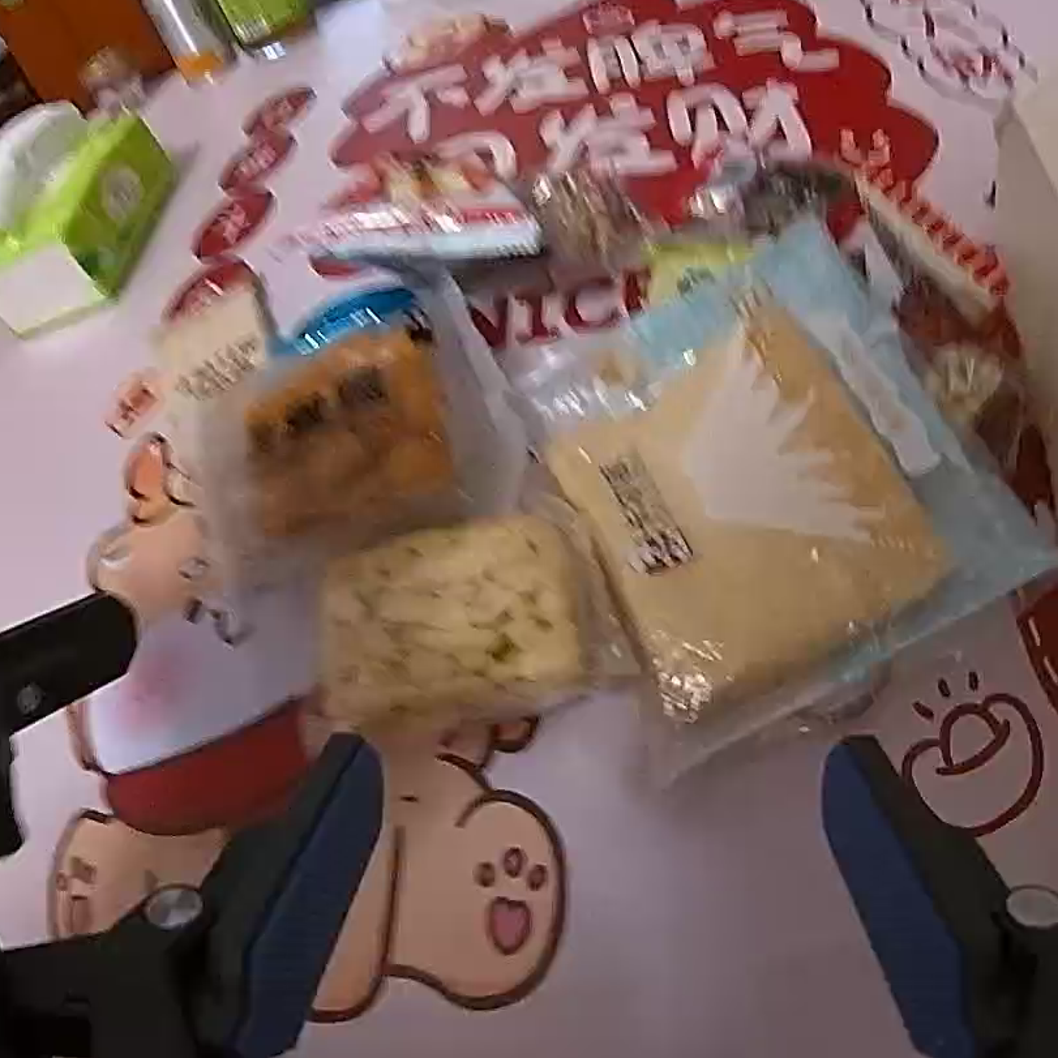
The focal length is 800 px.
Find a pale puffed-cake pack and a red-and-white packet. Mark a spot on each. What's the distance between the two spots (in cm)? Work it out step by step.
Pale puffed-cake pack: pixel (455, 629), depth: about 22.5 cm
Red-and-white packet: pixel (442, 225), depth: about 26.6 cm
Difference across the image: about 13.8 cm
Depth difference = 26.6 - 22.5 = 4.1 cm
Total distance = sqrt(difference across the image^2 + depth difference^2) = sqrt(13.8^2 + 4.1^2) = 14.4 cm
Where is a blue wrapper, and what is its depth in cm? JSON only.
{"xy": [754, 500], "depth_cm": 22.4}
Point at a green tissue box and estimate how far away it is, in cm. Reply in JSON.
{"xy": [77, 211], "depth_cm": 36.2}
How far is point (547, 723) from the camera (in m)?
0.237
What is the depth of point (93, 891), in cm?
23.2
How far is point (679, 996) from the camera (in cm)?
19.1
